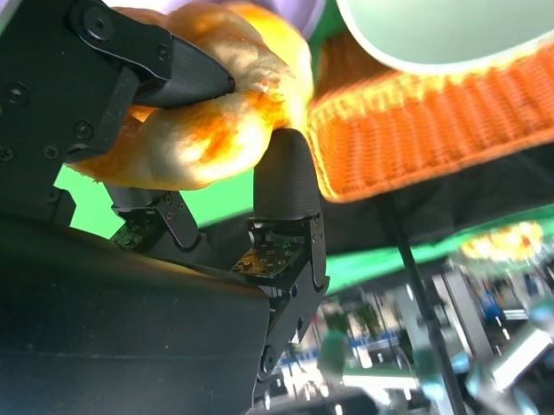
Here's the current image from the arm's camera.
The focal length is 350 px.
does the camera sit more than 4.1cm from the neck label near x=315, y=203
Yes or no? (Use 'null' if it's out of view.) null
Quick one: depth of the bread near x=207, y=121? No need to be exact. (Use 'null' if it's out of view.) about 9cm
